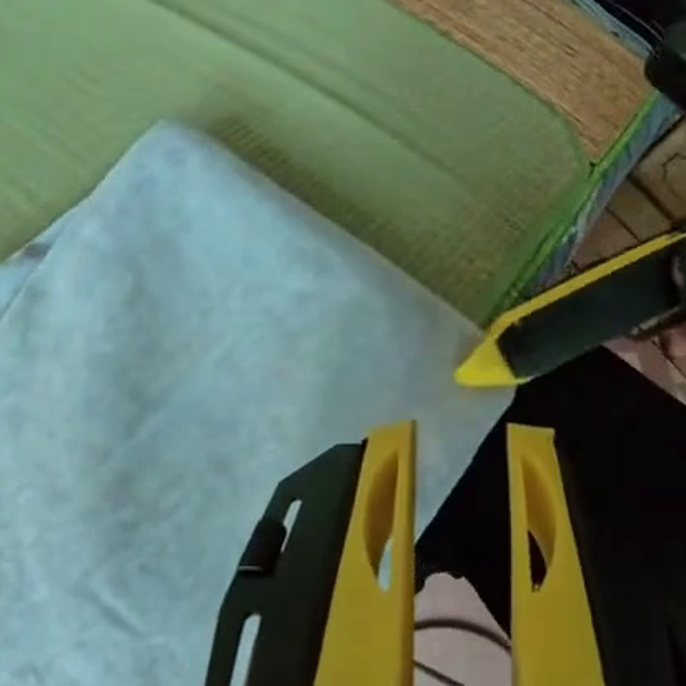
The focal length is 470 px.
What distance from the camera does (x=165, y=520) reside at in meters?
0.24

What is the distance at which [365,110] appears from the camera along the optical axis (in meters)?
0.46

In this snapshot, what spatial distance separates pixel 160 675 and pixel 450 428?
0.23 meters

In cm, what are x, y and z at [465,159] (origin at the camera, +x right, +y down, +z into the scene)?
(11.6, -19.3, 46.0)

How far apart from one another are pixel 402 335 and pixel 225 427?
0.404ft

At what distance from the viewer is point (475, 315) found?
36.0cm

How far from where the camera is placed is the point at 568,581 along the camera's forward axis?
6.6cm

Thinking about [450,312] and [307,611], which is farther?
[450,312]

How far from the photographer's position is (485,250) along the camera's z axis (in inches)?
15.84

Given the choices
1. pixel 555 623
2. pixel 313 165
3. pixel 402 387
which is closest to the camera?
pixel 555 623

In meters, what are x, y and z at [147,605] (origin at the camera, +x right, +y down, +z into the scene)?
(-0.114, 0.132, 0.220)

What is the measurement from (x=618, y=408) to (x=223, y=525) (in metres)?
0.28

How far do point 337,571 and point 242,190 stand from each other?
0.29 m

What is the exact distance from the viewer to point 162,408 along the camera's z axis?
26.4 centimetres

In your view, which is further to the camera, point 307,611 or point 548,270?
point 548,270

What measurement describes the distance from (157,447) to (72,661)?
130 millimetres

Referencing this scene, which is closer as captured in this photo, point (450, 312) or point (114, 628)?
point (114, 628)

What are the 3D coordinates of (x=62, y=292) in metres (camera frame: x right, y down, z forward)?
(-0.178, -0.039, 0.278)

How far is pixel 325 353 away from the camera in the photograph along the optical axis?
0.29 m

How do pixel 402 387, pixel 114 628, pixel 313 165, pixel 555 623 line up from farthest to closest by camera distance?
pixel 313 165, pixel 402 387, pixel 114 628, pixel 555 623

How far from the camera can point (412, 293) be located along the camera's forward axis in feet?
1.04

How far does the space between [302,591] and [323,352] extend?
220 mm

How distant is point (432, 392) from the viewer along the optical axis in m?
0.29
